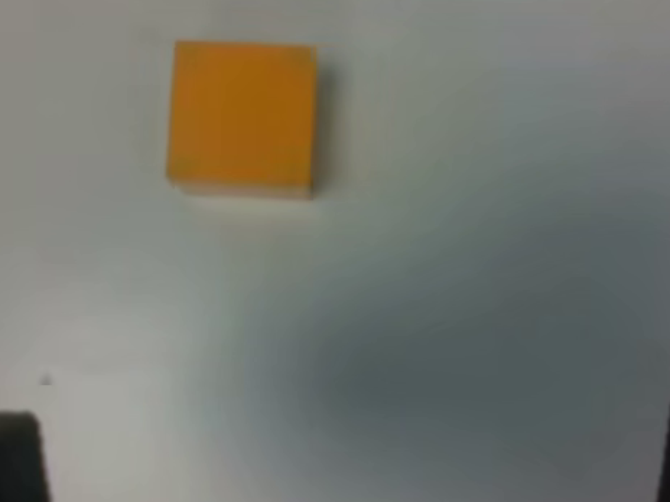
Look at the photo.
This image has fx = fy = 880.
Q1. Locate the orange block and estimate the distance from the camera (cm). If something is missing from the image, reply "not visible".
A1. [244, 116], 25.2 cm

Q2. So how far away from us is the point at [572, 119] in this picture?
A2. The point at [572, 119] has a depth from the camera of 29.7 cm.

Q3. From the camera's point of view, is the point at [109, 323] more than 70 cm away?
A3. No

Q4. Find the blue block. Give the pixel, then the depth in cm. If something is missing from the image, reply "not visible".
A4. not visible

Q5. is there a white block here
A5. No

